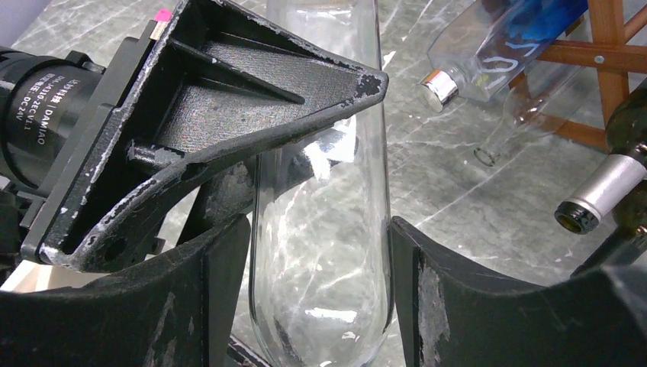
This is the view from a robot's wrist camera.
Which is nearer to bumping into the bottom border of the picture: the labelled green bottle @ (x=623, y=246) or the wine bottle @ (x=621, y=172)? Answer in JSON. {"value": "the labelled green bottle"}
In which direction, left or right, would the labelled green bottle @ (x=623, y=246) travel across the frame if it were brought toward the middle? Answer in JSON. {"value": "left"}
Reading the image line by line, starting at the top like a page of text, which of the wine bottle @ (x=621, y=172) or the labelled green bottle @ (x=623, y=246) comes later? Answer in JSON. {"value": "the labelled green bottle"}
